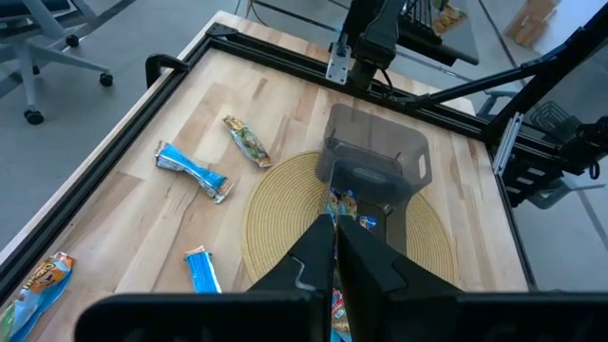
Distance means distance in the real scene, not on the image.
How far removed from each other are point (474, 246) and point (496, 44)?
400.9 centimetres

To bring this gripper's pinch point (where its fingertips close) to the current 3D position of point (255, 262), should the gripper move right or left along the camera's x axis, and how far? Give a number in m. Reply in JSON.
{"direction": "left", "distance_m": 0.083}

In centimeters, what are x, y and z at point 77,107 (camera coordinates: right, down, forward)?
(-114.3, -32.9, 151.6)

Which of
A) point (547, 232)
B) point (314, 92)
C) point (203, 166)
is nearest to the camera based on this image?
point (203, 166)

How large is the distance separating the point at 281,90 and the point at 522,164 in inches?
25.85

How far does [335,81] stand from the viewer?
737 millimetres

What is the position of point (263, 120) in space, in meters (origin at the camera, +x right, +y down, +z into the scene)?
(-0.086, -0.107, 0.617)

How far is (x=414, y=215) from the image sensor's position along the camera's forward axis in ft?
1.87

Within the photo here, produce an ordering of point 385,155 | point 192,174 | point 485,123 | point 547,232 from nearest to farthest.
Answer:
point 192,174 < point 385,155 < point 485,123 < point 547,232

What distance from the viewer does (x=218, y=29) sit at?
2.417 feet

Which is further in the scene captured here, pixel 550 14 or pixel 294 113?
pixel 550 14

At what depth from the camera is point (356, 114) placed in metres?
0.59

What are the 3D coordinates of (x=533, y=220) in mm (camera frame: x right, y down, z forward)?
(1440, 299, 1934)

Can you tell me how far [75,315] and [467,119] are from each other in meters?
0.88

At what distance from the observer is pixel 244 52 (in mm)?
718

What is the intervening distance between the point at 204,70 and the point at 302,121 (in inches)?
9.37

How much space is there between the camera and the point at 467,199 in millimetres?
640

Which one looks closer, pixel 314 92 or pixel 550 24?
pixel 314 92

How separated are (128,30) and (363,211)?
84.77 inches

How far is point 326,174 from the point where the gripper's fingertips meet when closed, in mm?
429

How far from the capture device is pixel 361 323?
7.4 centimetres

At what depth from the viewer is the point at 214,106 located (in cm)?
60.2

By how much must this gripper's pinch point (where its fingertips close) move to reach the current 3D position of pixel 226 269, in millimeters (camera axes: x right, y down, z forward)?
(-120, 111, 310)

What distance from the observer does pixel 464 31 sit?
3.380ft

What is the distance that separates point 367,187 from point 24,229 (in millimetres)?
478

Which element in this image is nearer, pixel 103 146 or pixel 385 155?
pixel 103 146

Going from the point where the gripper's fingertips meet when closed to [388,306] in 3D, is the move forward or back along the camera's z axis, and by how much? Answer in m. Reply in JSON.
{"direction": "back", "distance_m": 0.053}
